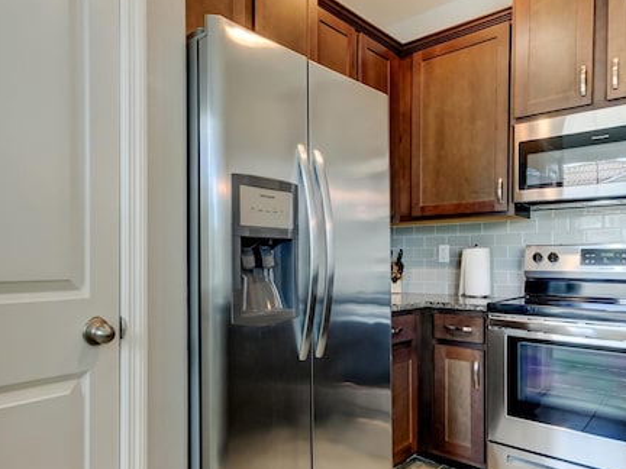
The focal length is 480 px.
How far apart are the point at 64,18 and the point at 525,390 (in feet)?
7.51

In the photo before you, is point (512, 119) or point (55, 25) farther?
point (512, 119)

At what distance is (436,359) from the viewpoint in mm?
2570

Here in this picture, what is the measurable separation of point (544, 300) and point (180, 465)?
1.97 meters

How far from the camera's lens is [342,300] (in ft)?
5.72

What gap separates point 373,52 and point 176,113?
180cm

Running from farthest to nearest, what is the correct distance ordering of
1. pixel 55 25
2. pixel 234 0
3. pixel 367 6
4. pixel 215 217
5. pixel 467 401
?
pixel 367 6, pixel 467 401, pixel 234 0, pixel 215 217, pixel 55 25

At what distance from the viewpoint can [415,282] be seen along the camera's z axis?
330 cm

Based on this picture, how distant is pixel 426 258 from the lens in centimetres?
327

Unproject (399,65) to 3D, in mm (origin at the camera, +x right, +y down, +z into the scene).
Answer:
(520, -1035, 3074)

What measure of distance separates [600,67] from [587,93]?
119 millimetres

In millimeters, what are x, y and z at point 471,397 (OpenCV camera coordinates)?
(782, 815, 2450)

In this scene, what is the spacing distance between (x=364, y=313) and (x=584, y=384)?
1.04 metres

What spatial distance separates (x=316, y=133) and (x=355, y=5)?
178 cm

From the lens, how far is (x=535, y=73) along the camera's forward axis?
8.29 feet

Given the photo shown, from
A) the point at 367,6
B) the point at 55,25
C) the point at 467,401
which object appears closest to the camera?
the point at 55,25

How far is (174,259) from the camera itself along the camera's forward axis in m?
1.36

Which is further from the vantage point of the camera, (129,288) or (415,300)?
(415,300)

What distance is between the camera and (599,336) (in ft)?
6.81

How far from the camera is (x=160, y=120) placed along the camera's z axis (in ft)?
4.39

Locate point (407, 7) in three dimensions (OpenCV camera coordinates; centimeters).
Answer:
(58, -142, 315)

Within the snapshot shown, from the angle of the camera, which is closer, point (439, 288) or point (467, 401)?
point (467, 401)

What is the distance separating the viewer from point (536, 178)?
252 cm
